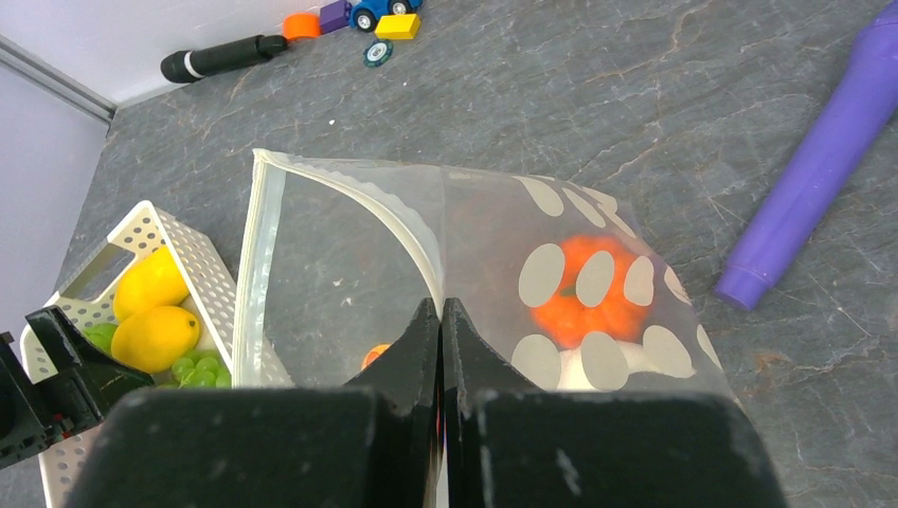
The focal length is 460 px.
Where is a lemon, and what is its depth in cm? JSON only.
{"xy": [157, 333], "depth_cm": 45.2}
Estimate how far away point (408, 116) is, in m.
0.486
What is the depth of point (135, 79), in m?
0.746
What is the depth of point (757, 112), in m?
0.345
